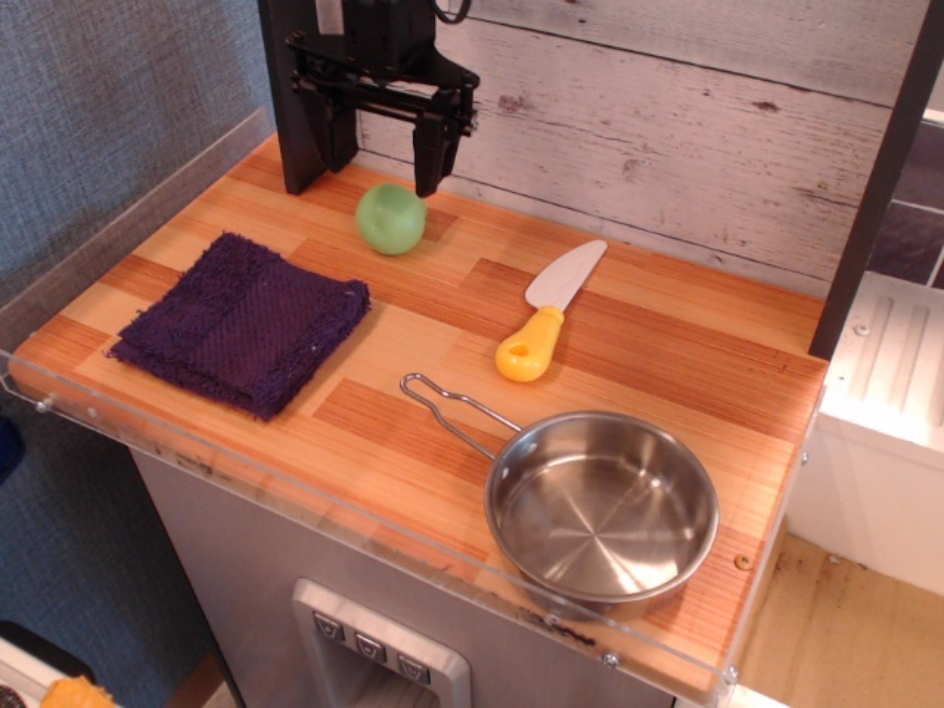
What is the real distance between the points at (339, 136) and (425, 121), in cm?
6.5
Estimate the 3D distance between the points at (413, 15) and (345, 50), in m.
0.037
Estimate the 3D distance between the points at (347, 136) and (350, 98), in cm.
3.3
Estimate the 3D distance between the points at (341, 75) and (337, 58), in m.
0.024
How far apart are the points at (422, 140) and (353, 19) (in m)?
0.065
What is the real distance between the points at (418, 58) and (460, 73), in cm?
2.6
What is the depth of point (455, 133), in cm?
44.6
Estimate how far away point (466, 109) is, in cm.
43.9
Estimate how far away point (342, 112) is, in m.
0.480
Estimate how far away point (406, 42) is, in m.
0.430
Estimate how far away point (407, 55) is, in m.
0.436
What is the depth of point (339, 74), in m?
0.468
